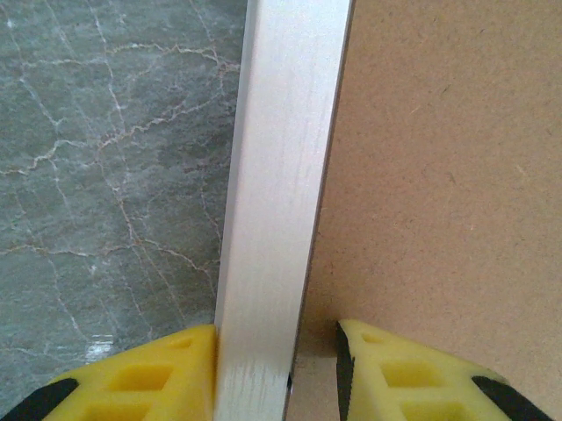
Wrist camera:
Which direction, left or right, aligns the end effector with the board located at (448, 175)?
[A] left
[B] right
=> [B]
Is the fingertip distance to the white rail located at (281, 175) shorter than 0.087 metres?
[A] No
[B] Yes
=> [B]
how far forward along the gripper's axis is the board located at (448, 175) relative to the finger tips
=> 0.026 metres.
